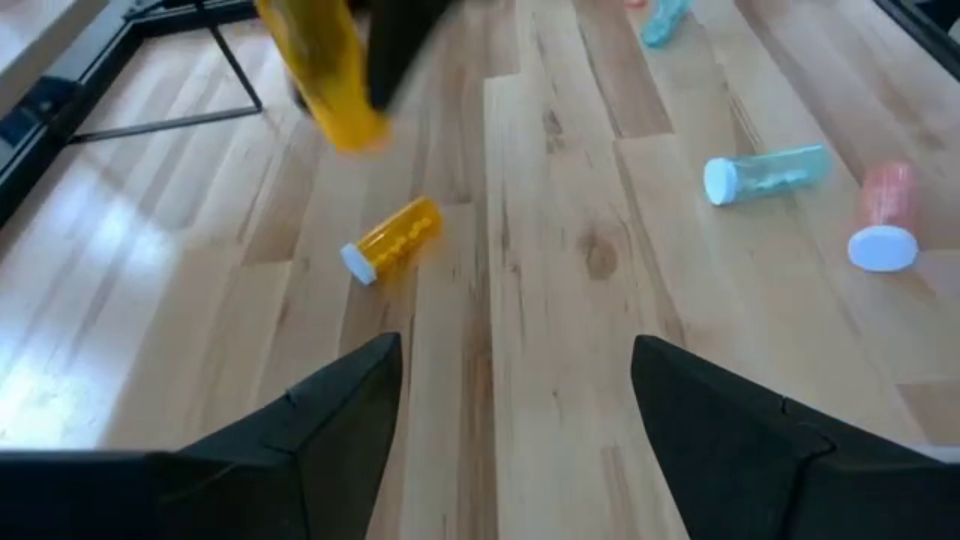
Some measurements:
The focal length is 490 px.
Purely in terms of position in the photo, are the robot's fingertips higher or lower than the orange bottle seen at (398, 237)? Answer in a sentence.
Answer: In the photo, the robot's fingertips appear lower than the orange bottle seen at (398, 237).
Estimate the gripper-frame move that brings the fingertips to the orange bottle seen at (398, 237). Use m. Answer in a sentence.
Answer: In the end effector's own frame, reaching the orange bottle seen at (398, 237) takes a move of 0.065m to the left, 0.028m down and 0.201m forward.
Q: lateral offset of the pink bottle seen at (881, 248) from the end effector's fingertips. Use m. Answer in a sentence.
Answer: To be in line with the pink bottle seen at (881, 248), the fingertips should slide 0.188m to the right.
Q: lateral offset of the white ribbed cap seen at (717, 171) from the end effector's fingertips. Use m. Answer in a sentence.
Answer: To be in line with the white ribbed cap seen at (717, 171), the fingertips should slide 0.127m to the right.
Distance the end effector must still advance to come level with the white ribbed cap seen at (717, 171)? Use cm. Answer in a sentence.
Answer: The fingertips would come level with the white ribbed cap seen at (717, 171) after a forward move of 19.1cm.
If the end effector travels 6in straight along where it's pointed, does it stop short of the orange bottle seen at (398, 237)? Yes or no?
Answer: Yes.
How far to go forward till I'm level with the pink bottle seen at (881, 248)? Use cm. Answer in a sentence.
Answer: The approach-axis offset between the TCP and the pink bottle seen at (881, 248) is 13.5cm.
